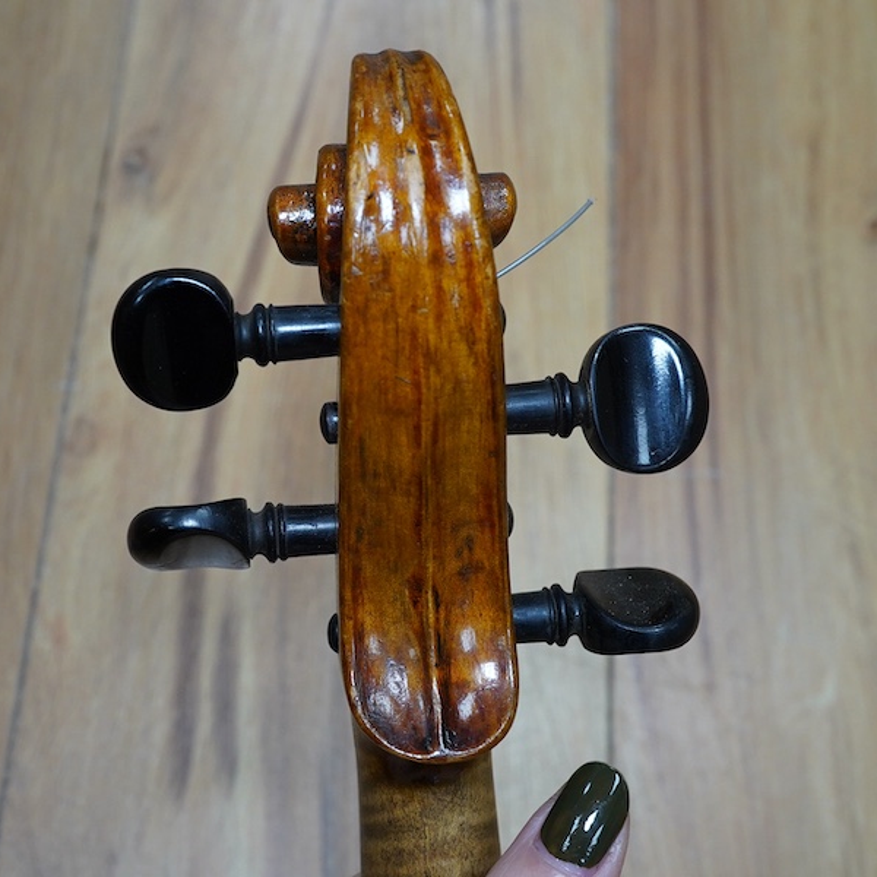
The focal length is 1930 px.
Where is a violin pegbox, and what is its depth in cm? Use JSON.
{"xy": [415, 421], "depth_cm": 28.2}
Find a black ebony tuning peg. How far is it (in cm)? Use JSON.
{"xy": [613, 401], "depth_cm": 28.5}
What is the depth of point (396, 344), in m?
0.276
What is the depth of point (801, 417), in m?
0.426
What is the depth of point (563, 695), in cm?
40.6
